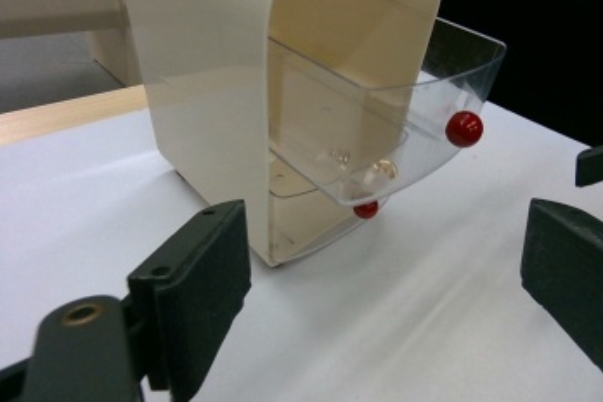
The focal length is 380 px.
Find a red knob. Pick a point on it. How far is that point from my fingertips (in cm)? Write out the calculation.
Where the fingertips would meet: at (389, 219), depth ≈ 11.4 cm
Red knob: at (465, 129), depth ≈ 17.5 cm
Ahead = object depth − fingertip depth = 17.5 − 11.4 = 6.1 cm
Right of the fingertips ≈ 4.1 cm
Down from the fingertips ≈ -3.8 cm
Straight-line distance = √(ahead² + right² + down²) = √(6.1² + 4.1² + (-3.8)²) = 8.3 cm
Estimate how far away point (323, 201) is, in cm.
28.3
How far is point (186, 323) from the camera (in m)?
0.067
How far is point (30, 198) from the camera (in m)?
0.288
